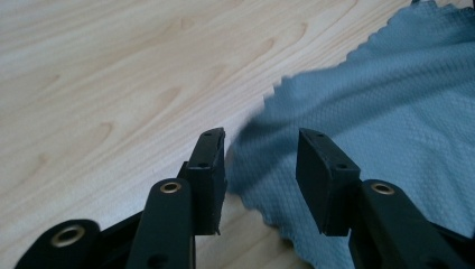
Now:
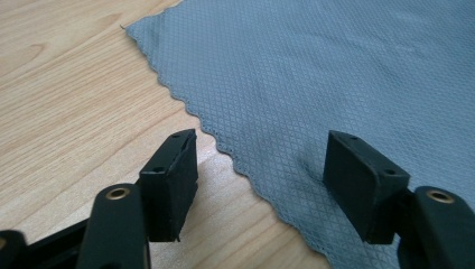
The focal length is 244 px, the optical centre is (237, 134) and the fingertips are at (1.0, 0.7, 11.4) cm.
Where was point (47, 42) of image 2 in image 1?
[114, 121]
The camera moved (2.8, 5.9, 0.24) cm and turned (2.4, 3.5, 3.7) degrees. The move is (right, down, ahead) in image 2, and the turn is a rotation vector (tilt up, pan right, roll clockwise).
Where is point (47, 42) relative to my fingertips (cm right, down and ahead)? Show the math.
Match in image 1: (114, 121)
Lens distortion: small
Without the rotation = (114, 121) rotated by (-2.4, -3.5, -3.7) degrees = (95, 140)
Disparity in y = 140 - 42 = 98 px
Pixels from centre = 140 - 134 = 6 px
Depth = (focal length * move down - pixels from centre * move ahead) / disparity = (244 * 5.9 - 6 * 0.24) / 98 = (1439.6 - 1.44) / 98 = 1438.16 / 98 = 14.7 cm
Right of the camera ≈ -11.6 cm
Down from the camera ≈ -5.7 cm
Offset = (right, down, depth) - fingertips = (-11.6, -5.7, 14.7) - (1.0, 0.7, 11.4) = (-12.6, -6.4, 3.3) cm
Between the fingers? no
